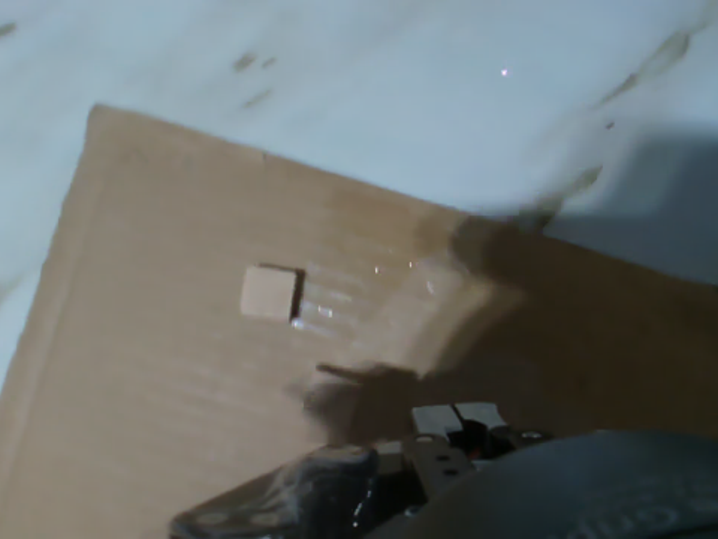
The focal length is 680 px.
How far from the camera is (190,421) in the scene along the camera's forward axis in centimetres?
27.9

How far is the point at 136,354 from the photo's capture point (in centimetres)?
28.1

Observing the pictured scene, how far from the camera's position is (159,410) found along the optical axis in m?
0.279

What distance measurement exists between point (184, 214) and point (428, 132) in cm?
11.1

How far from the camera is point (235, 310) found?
28.3 centimetres

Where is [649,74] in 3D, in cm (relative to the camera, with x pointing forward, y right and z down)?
(30.0, 12.6, -8.5)

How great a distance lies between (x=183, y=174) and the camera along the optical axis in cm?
28.8

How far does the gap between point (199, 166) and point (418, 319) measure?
0.113 metres

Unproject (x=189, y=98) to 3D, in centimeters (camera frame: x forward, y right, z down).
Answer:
(29.3, -7.4, -7.4)

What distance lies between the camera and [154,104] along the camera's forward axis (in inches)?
11.50

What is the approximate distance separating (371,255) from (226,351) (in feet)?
0.240

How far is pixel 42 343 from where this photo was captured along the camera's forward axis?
28.2cm

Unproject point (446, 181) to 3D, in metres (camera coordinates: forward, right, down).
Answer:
(0.293, 0.038, -0.038)

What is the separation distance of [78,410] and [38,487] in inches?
1.37

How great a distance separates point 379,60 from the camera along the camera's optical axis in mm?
296

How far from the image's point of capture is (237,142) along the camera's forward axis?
292mm

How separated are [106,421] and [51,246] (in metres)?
0.078

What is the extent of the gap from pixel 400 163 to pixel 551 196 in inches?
2.61
